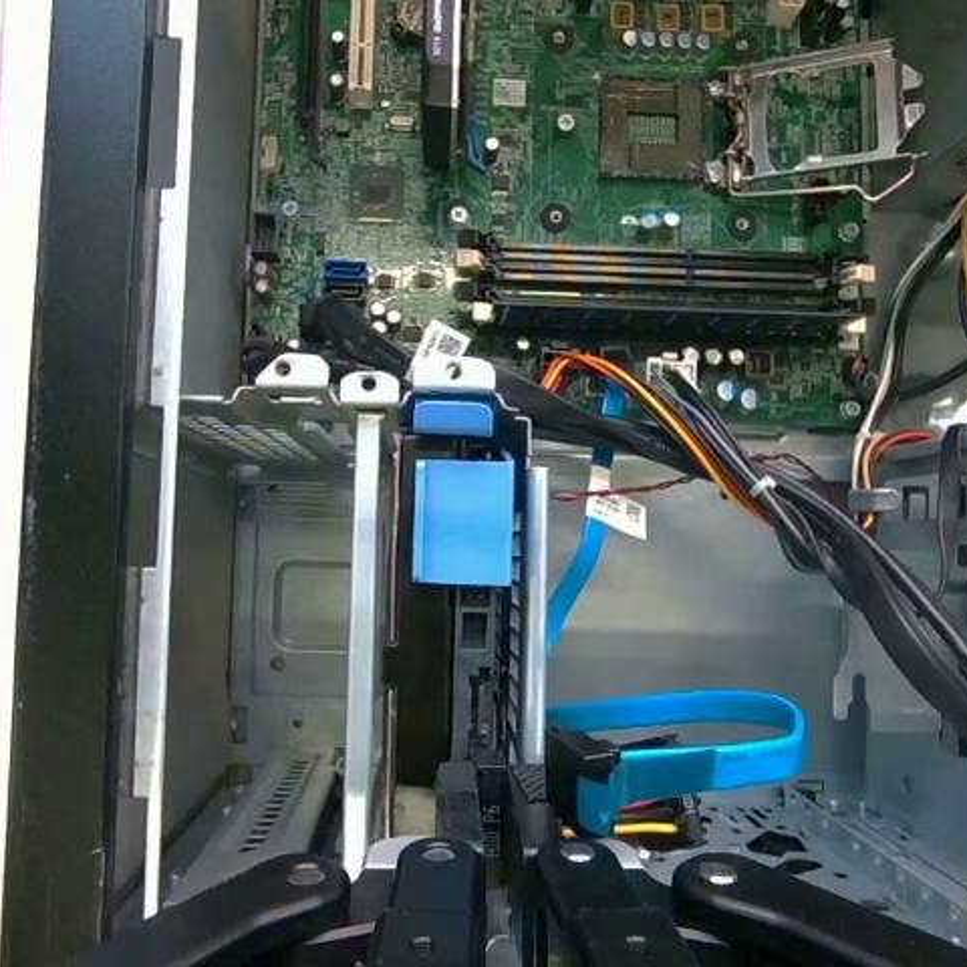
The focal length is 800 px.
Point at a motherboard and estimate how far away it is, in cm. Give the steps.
Pixel: (498, 170)
Opposite edges: (254, 215), (863, 215)
Apparent size = 863 − 254 = 609 px
Actual size ≈ 24.2 cm
Distance = focal length × actual size / apparent size = 800 × 24.2 / 609 = 31.8 cm
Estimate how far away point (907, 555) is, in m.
0.273
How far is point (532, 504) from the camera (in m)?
0.178
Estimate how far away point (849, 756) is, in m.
0.323
